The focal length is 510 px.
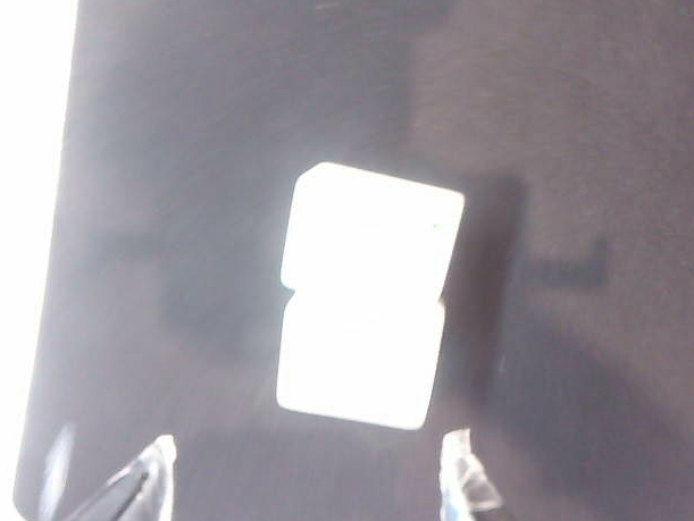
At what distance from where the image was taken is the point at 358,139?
18.6 cm

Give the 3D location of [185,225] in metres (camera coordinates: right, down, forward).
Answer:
(-0.062, -0.014, 0.200)

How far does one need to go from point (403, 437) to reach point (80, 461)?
5.55 inches

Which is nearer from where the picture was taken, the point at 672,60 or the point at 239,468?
the point at 672,60

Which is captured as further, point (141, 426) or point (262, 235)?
point (141, 426)

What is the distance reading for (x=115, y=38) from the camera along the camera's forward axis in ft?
0.635

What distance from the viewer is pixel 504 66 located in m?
0.174

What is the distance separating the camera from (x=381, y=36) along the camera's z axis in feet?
0.588

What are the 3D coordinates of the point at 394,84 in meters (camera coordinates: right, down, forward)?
(0.017, -0.062, 0.181)

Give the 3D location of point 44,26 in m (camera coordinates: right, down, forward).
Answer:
(-0.116, -0.090, 0.200)

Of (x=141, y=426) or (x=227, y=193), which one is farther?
(x=141, y=426)

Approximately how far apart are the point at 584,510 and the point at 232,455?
13.9 cm

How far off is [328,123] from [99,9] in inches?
3.77

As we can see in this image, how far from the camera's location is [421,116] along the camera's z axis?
18.1 cm

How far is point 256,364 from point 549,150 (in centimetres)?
13.5

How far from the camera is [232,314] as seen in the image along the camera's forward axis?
0.667 feet

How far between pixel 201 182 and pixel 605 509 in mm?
197

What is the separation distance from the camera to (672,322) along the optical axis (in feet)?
0.591

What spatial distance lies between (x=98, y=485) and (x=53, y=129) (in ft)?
0.494

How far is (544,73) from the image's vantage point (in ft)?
0.568

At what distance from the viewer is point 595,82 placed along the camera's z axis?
0.562 feet
